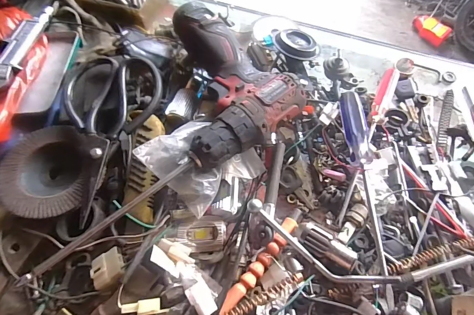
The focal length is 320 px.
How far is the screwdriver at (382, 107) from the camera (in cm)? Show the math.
Edge pixels: (395, 65), (368, 142)
True size across the view ≈ 10.2 cm
Size in the image = √((395 - 368)² + (142 - 65)²) = 82 px
Distance = focal length × true size / size in the image = 320 × 10.2 / 82 = 39.8 cm
